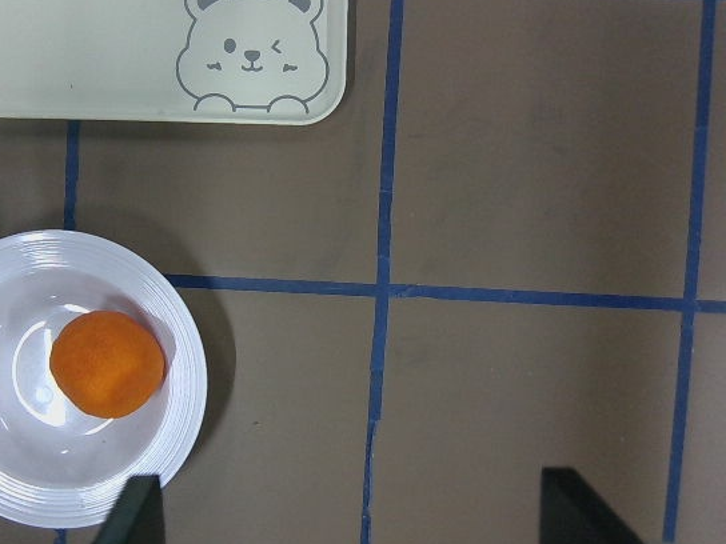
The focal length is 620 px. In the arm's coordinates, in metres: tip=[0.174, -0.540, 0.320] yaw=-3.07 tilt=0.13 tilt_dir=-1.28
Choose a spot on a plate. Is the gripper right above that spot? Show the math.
Plate: at (39, 462)
Spot straight below the gripper: (331, 341)
Gap right in the picture ≈ -0.228 m
Gap up in the picture ≈ -0.088 m
Picture right, in the arm's axes = (cos(yaw), sin(yaw)) = (cos(-3.07), sin(-3.07)) = (-0.997, -0.072)
Picture up, in the arm's axes = (-sin(yaw), cos(yaw)) = (0.072, -0.997)
Move = gap right × picture right + gap up × picture up = -0.228 × (-0.997, -0.072) + (-0.088) × (0.072, -0.997) = (0.221, 0.104) m
Goal = tip + move = (0.174, -0.540) + (0.221, 0.104) = (0.395, -0.436) m
Length of the move = √(0.221² + 0.104²) = 0.244 m
Lined up (within 0.02 m)? 0.244 ≥ 0.02, so no
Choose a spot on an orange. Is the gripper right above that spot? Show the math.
Orange: at (107, 362)
Spot straight below the gripper: (331, 341)
Gap right in the picture ≈ -0.154 m
Gap up in the picture ≈ -0.004 m
Picture right, in the arm's axes = (cos(yaw), sin(yaw)) = (cos(-3.07), sin(-3.07)) = (-0.997, -0.072)
Picture up, in the arm's axes = (-sin(yaw), cos(yaw)) = (0.072, -0.997)
Move = gap right × picture right + gap up × picture up = -0.154 × (-0.997, -0.072) + (-0.004) × (0.072, -0.997) = (0.153, 0.015) m
Goal = tip + move = (0.174, -0.540) + (0.153, 0.015) = (0.327, -0.525) m
Length of the move = √(0.153² + 0.015²) = 0.154 m
Lined up (within 0.02 m)? 0.154 ≥ 0.02, so no
